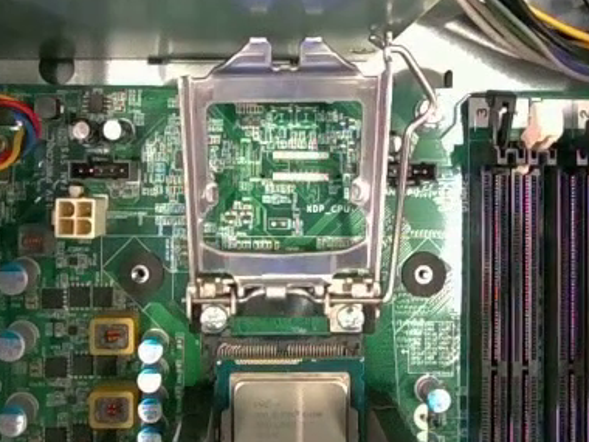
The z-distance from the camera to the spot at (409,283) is 0.168 m.
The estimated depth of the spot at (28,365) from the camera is 0.160 m.
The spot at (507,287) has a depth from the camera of 0.165 m.
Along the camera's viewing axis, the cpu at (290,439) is 0.157 m out.
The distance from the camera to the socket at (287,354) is 0.159 m.
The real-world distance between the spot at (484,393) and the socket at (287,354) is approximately 0.053 m.
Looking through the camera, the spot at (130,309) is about 0.161 m away.
